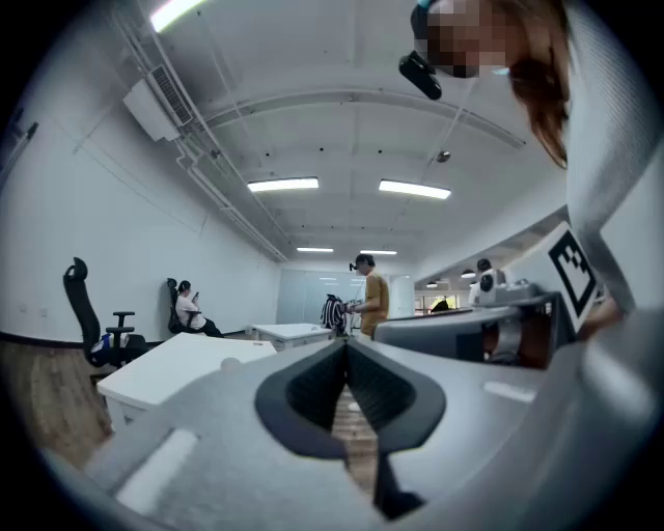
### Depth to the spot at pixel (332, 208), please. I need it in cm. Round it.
It's 399 cm away.

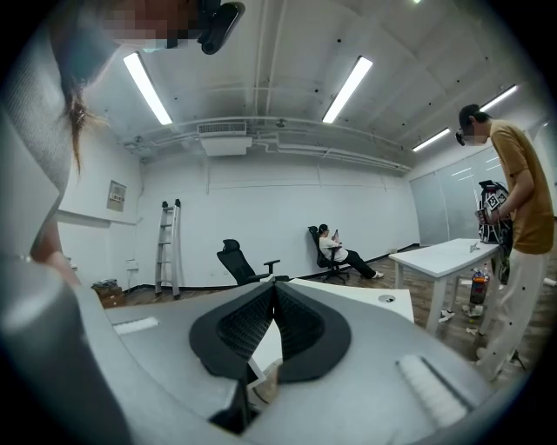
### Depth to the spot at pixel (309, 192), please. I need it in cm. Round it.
It's 271 cm away.

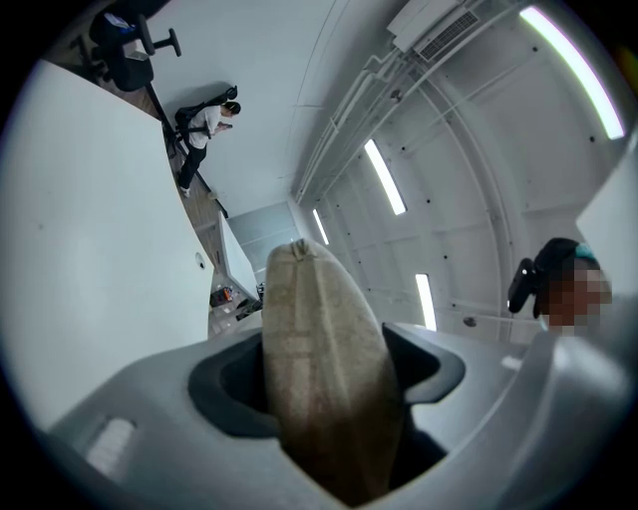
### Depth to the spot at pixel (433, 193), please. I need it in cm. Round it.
It's 196 cm away.

